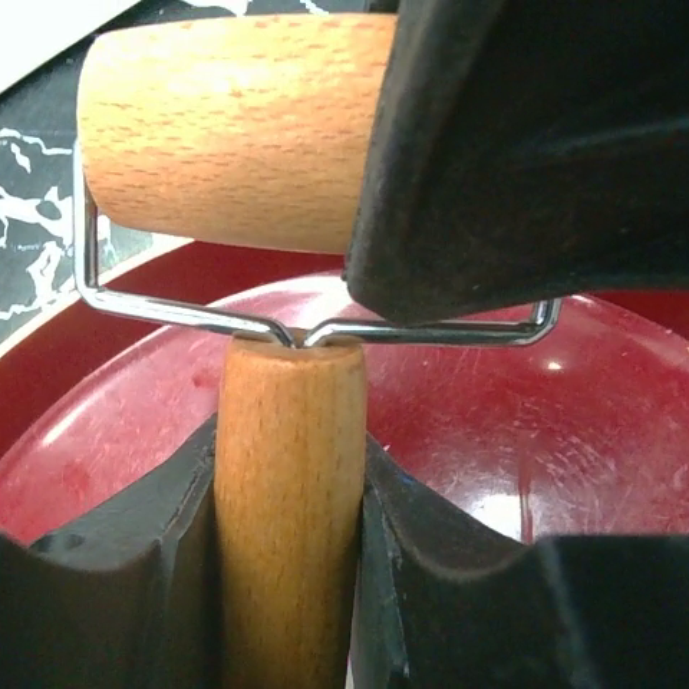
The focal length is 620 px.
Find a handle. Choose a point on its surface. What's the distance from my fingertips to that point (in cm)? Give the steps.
Where the fingertips would meet: at (284, 425), depth ≈ 14.9 cm
Handle: at (290, 415), depth ≈ 8.3 cm
Forward = object depth - fingertip depth = 8.3 - 14.9 = -6.6 cm
Right of the fingertips ≈ 0.2 cm
Down from the fingertips ≈ -0.9 cm
Total distance = √(forward² + right² + down²) = √((-6.6)² + 0.2² + (-0.9)²) = 6.7 cm
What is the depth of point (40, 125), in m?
0.203
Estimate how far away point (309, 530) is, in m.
0.086
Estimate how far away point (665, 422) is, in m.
0.168
